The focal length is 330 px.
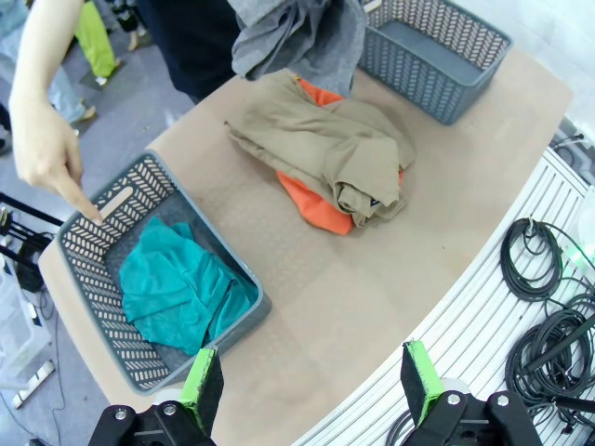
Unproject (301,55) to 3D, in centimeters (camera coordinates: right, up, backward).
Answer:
(-0.1, 20.4, -33.7)

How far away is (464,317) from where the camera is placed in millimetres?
613

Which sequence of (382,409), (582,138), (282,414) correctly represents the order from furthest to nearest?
(582,138) > (382,409) > (282,414)

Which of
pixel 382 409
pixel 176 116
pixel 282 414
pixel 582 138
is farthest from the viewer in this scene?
pixel 176 116

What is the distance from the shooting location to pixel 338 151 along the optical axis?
46.3cm

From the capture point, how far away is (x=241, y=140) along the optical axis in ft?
1.81

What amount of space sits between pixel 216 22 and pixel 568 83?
61.28 inches

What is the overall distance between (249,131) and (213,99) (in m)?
0.19

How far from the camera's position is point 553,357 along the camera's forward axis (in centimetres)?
52.0

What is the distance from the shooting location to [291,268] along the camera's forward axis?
0.52 m

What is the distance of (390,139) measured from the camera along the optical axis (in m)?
0.49

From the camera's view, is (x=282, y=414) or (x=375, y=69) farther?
(x=375, y=69)

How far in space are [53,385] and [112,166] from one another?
4.153 ft

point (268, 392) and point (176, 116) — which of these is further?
point (176, 116)

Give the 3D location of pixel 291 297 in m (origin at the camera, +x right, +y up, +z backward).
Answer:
(-0.016, -0.092, -0.510)

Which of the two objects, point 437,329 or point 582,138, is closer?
point 437,329

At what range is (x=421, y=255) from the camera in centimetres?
51.2

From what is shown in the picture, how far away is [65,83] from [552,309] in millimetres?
2421

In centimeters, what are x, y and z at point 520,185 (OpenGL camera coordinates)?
(40.7, 9.8, -53.2)

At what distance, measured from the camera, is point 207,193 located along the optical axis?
57.7cm

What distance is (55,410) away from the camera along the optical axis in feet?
4.18

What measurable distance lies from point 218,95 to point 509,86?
0.64 m

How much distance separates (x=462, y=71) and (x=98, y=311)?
82.5cm
